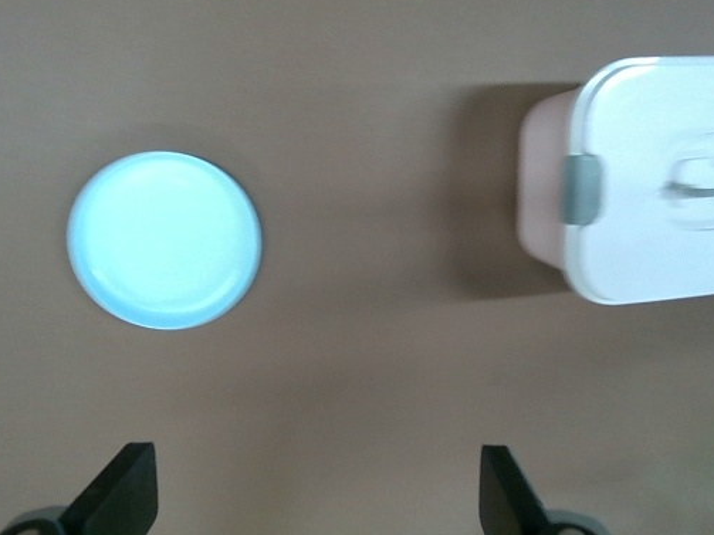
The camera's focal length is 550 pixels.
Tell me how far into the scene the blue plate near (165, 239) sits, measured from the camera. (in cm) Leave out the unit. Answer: 58.0
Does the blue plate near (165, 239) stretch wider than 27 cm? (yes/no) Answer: no
